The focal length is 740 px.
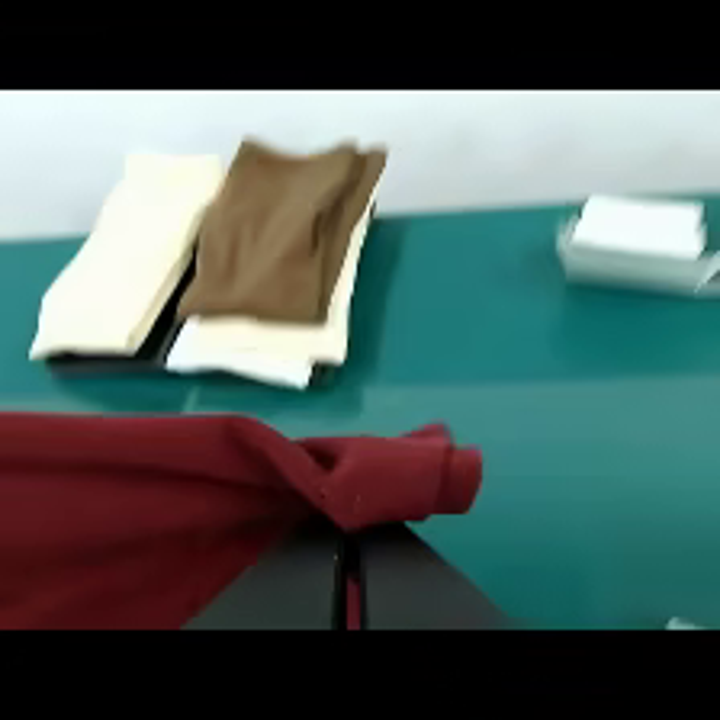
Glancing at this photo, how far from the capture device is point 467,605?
111mm

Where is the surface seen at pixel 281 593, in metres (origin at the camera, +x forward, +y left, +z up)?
(0.116, 0.005, -0.030)

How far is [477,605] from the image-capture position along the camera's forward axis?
0.11 meters

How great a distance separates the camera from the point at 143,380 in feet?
2.69

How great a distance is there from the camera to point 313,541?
0.14m

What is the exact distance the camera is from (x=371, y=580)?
0.12 metres

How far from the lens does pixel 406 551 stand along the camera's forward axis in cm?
13.3

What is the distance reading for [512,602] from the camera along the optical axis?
23.61 inches

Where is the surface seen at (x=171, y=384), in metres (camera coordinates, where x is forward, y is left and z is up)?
(0.808, 0.154, 0.017)

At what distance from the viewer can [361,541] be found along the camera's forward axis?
145 mm

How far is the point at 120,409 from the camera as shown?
2.613 ft
